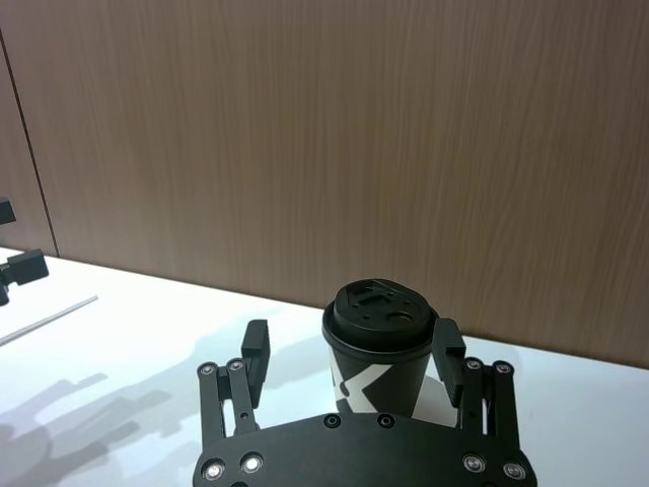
### Guess how far the straw is from the lens. (Unit: cm) A rough figure will do. Tell me briefly. (Use skip if it's out of view.)
Somewhere near 47 cm.

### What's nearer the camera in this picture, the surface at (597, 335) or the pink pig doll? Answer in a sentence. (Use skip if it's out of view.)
skip

